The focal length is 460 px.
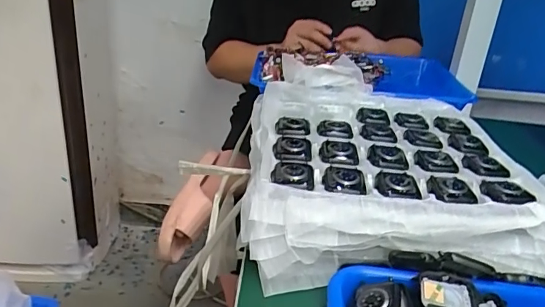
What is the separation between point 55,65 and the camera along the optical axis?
1265 mm

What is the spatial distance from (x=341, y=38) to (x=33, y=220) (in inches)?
40.34

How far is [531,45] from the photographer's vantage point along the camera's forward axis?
1.25 meters

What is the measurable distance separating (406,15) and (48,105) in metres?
0.97

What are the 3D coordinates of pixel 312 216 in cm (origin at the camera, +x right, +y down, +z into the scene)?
(3.2, 5.0, 37.0)

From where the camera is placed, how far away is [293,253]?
37.8cm

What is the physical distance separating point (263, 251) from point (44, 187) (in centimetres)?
112.4

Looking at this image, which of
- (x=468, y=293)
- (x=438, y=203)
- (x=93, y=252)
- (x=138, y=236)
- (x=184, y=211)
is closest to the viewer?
(x=468, y=293)

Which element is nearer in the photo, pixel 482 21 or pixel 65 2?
pixel 482 21

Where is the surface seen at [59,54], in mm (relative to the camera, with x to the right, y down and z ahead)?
(-588, -274, 1272)

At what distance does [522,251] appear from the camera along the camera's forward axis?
386 mm

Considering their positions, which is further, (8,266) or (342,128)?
(8,266)

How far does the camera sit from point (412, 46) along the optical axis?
1.03 metres

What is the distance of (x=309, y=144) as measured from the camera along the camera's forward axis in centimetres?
47.7

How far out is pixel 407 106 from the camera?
0.60m

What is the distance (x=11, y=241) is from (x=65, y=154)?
0.30m

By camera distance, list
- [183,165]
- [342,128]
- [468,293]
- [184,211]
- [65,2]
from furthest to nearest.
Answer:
[65,2], [184,211], [183,165], [342,128], [468,293]

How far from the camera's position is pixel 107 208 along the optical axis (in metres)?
1.60

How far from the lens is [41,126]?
1.29 m

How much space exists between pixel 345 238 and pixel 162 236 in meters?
0.60

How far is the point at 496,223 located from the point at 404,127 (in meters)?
0.17

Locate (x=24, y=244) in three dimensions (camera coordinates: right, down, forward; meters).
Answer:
(-0.722, 0.264, 1.344)

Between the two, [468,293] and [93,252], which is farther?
[93,252]
